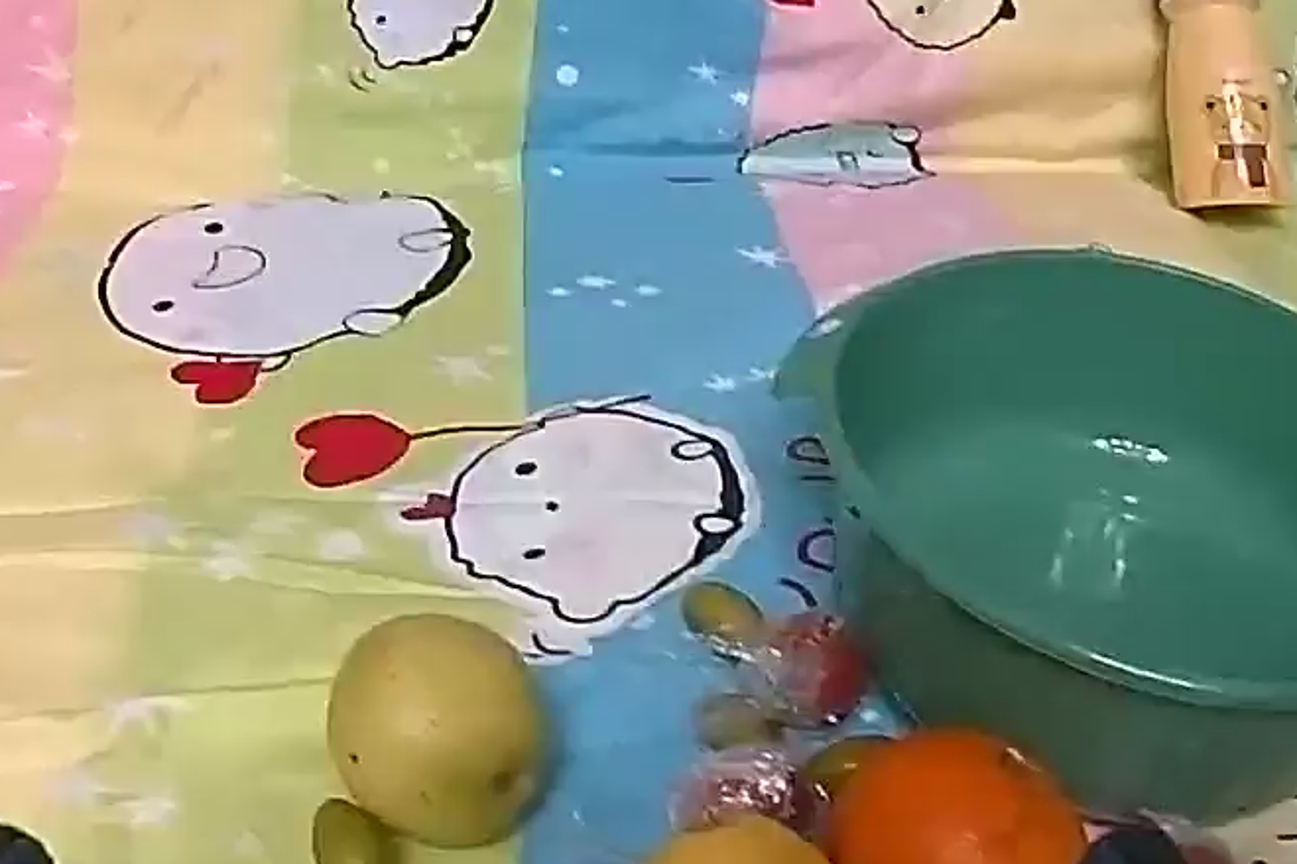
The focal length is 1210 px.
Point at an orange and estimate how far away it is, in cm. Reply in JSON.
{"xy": [953, 843], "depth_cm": 24.4}
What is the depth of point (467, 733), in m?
0.28
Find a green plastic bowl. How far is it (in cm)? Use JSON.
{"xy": [1150, 532], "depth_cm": 39.2}
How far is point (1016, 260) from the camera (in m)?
0.39
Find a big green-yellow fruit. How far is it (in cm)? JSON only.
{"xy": [439, 746], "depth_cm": 28.1}
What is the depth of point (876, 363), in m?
0.37
